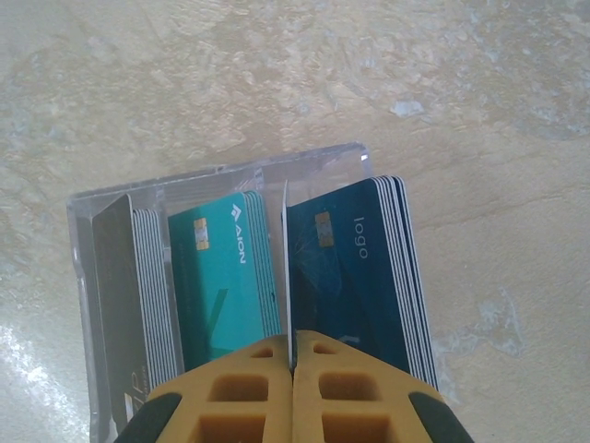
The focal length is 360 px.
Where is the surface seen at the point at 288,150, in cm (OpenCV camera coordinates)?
(-0.2, -3.3, 17.4)

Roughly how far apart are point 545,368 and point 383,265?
0.14m

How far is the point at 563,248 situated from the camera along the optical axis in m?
0.18

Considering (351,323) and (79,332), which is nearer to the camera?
(351,323)

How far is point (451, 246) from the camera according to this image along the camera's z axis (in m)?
0.17

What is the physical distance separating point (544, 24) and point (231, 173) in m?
0.18

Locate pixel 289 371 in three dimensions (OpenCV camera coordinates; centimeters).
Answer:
(-0.1, 3.0, 7.1)

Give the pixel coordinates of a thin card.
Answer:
(287, 249)

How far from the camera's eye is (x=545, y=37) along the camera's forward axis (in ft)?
0.61

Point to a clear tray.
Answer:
(221, 171)

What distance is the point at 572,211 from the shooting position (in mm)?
178

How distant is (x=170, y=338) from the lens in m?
0.12

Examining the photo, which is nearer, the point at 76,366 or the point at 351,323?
the point at 351,323

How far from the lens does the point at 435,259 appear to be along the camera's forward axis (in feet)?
0.57

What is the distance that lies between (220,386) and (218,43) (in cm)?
16.1

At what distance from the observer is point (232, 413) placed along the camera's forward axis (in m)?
0.06

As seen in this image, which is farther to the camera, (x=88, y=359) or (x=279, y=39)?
(x=279, y=39)

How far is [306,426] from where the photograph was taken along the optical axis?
0.06 meters

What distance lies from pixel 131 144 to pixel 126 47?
0.05 meters
